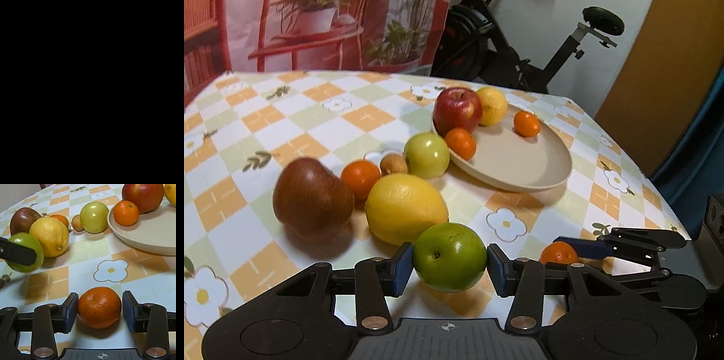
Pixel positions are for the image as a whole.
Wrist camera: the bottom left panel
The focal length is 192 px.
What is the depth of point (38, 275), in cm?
23.7
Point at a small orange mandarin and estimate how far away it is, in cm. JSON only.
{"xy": [99, 307], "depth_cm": 12.2}
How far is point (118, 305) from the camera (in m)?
0.129
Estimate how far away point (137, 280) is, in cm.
19.1
